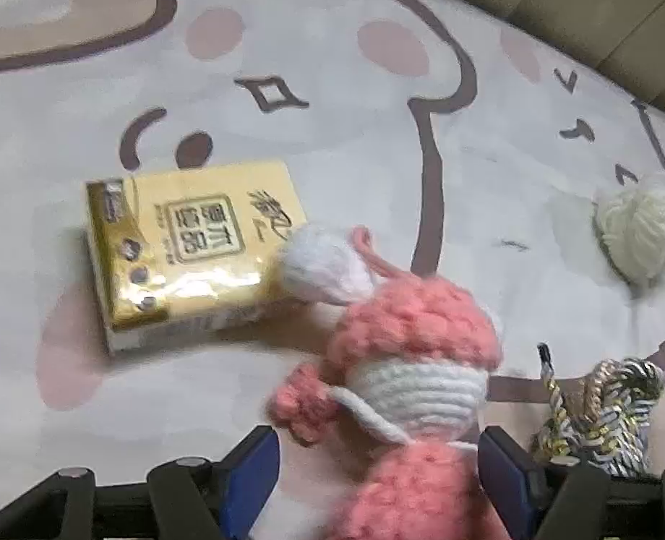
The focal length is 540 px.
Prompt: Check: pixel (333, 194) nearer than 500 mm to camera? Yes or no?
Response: yes

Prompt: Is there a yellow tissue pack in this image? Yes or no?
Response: yes

